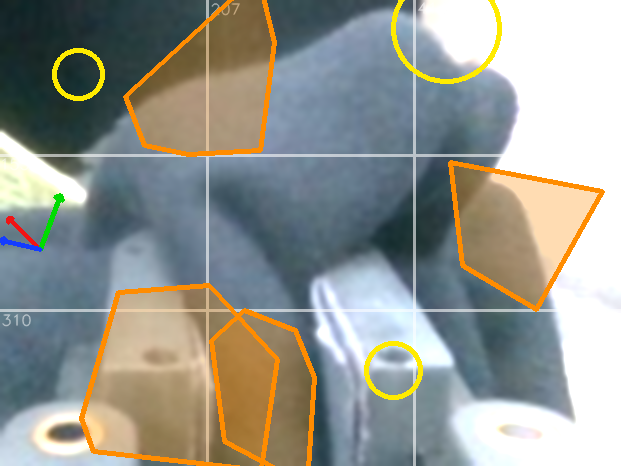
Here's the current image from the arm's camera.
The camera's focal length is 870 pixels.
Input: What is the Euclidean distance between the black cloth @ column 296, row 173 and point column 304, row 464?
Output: 31 mm
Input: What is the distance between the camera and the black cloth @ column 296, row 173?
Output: 96 mm
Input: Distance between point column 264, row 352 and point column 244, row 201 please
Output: 17 mm
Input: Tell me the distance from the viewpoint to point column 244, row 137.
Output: 100 mm
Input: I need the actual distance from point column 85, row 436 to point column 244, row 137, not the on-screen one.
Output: 42 mm
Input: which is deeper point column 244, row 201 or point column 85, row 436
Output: point column 244, row 201
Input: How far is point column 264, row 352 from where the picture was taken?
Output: 89 mm
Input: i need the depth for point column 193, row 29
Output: 1513 mm
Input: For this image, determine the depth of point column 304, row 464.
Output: 87 mm
